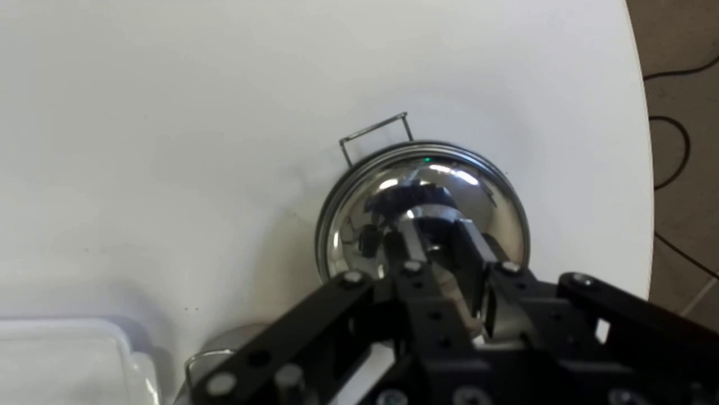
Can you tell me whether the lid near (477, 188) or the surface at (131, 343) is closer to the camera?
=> The lid near (477, 188)
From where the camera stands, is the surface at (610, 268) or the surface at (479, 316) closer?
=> The surface at (479, 316)
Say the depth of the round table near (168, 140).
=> 8.7 in
